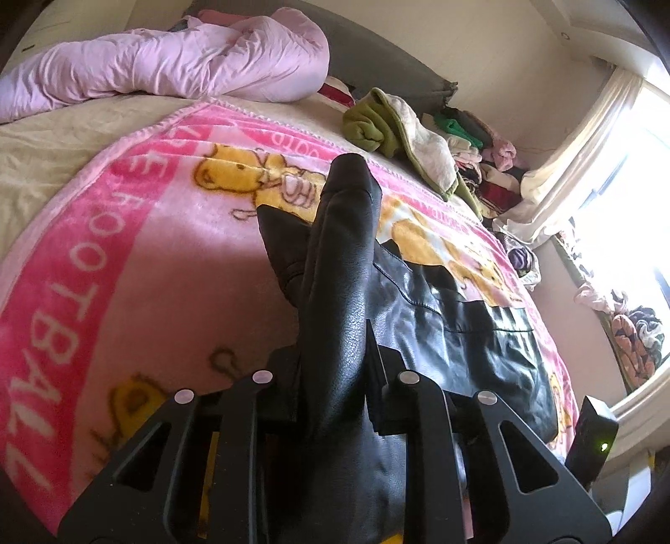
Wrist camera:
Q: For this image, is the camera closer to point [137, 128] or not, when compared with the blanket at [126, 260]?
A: no
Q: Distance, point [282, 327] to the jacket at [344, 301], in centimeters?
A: Around 11.0 cm.
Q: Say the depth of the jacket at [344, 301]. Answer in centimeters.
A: The jacket at [344, 301] sits about 11.0 cm away.
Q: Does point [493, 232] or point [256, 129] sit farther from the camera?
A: Point [493, 232] is the farther one.
